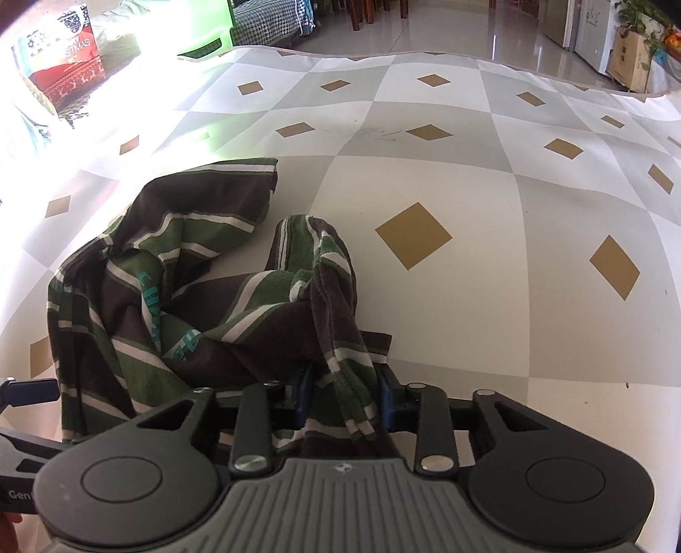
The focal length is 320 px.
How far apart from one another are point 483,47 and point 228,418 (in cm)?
219.4

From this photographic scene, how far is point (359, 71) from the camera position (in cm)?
49.1

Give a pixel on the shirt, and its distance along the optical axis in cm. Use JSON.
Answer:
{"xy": [192, 298], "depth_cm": 19.5}

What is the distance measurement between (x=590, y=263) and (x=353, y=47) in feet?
5.681

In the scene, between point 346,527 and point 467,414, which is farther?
point 467,414

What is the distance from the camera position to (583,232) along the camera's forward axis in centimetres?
19.8

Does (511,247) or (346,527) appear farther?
(511,247)

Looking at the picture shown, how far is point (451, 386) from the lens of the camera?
0.166 meters

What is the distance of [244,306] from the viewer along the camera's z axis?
176 millimetres

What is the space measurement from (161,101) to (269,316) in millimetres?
661

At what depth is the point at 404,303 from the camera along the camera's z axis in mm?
197

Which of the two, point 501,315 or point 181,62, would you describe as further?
point 181,62

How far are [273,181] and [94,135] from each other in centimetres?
56.6

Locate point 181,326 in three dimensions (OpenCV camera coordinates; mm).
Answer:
(-101, 20, 182)

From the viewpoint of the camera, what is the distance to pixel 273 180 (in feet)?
0.774

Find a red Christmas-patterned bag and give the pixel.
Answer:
(64, 64)

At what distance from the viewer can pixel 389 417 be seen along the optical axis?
9.6 cm

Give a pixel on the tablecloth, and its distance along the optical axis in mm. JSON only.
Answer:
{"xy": [468, 213], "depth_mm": 224}

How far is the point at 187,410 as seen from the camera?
0.079m

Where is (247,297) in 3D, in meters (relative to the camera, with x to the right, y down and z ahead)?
(-0.055, 0.001, 0.176)
